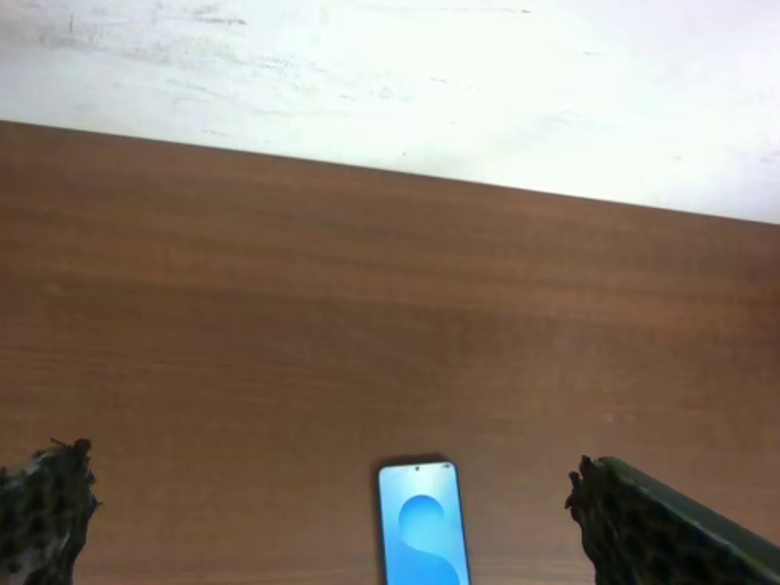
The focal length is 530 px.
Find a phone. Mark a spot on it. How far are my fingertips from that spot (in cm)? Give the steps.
Where the fingertips would meet: pixel (338, 480), depth ≈ 9.5 cm
Phone: pixel (420, 506), depth ≈ 46.7 cm
Forward = object depth - fingertip depth = 46.7 - 9.5 = 37.2 cm
Right of the fingertips ≈ 6.8 cm
Down from the fingertips ≈ 15.5 cm
Total distance = √(forward² + right² + down²) = √(37.2² + 6.8² + 15.5²) = 40.9 cm
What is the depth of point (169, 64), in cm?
43.0
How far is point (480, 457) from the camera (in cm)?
50.1
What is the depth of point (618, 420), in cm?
54.1
